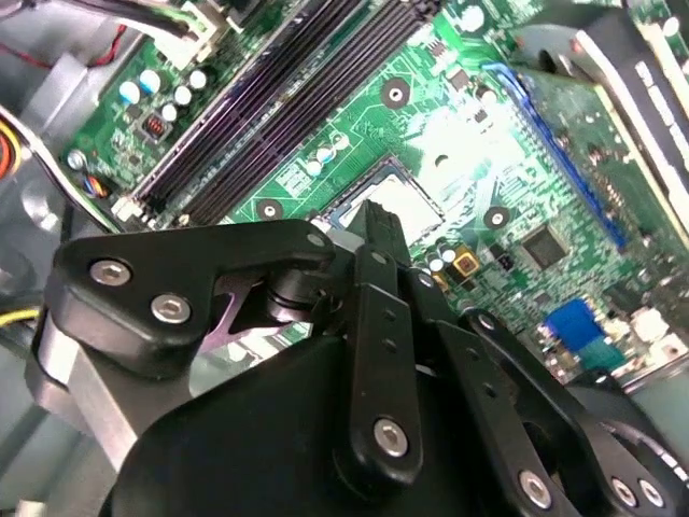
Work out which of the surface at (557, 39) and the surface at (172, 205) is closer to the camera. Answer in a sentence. Of the surface at (557, 39) and the surface at (172, 205), the shallower in depth is the surface at (557, 39).
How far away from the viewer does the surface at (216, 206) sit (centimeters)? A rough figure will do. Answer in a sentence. The camera is separated from the surface at (216, 206) by 19 cm.
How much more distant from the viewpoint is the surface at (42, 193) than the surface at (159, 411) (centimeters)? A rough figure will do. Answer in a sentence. Measured from the camera, the surface at (42, 193) sits behind the surface at (159, 411) by 13 cm.
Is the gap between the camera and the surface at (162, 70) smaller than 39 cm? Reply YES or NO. YES.
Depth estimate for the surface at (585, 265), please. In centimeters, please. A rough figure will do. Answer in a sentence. Along the camera's viewing axis, the surface at (585, 265) is 21 cm out.
